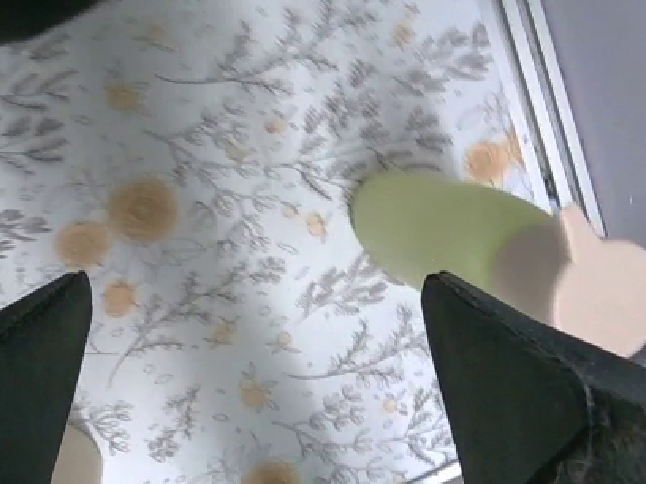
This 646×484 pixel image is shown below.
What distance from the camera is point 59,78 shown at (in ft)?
1.091

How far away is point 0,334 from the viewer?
9.7cm

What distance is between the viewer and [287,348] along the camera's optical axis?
401 mm

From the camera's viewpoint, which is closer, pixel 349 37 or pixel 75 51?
pixel 75 51

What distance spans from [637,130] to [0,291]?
42.7 centimetres

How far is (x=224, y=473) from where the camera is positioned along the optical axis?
404 millimetres

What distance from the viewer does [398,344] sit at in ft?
1.389

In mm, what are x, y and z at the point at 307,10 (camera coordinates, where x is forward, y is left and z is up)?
(367, 9, 140)

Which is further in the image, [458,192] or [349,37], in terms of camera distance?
[349,37]

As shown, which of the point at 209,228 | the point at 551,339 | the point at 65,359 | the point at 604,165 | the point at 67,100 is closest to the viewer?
the point at 551,339

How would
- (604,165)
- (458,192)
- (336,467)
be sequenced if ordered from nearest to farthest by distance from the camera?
(458,192)
(336,467)
(604,165)

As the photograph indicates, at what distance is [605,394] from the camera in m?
0.079

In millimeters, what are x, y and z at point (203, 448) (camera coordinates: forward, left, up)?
(397, 77, -132)

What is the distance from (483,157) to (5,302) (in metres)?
0.312

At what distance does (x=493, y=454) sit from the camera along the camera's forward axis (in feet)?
0.363

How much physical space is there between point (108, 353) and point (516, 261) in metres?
0.243

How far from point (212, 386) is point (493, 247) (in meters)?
0.208

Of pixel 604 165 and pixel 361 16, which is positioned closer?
pixel 361 16

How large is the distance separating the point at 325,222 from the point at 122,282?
13.0 centimetres

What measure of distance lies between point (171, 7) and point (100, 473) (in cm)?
27.9

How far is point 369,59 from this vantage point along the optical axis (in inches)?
15.08

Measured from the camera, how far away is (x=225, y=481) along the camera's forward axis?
0.405 meters

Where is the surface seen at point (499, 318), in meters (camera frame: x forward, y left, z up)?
(0.112, -0.030, -0.013)
